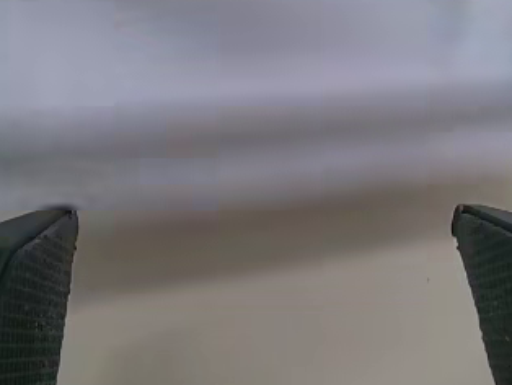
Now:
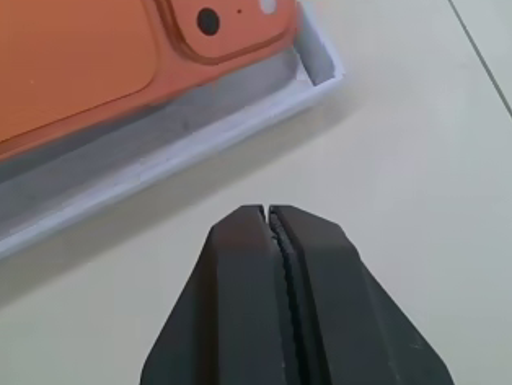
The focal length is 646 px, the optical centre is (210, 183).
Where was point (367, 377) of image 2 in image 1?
on the gripper
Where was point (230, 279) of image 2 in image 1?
on the gripper
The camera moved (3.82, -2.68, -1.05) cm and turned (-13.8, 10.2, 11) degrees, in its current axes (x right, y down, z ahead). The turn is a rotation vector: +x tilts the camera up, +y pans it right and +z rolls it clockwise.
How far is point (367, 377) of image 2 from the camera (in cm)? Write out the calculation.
Match in image 1: it moves with the camera, so can't triangulate
Depth: about 6.2 cm
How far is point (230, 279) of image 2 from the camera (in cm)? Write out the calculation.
Match in image 1: it moves with the camera, so can't triangulate
Depth: about 7.5 cm
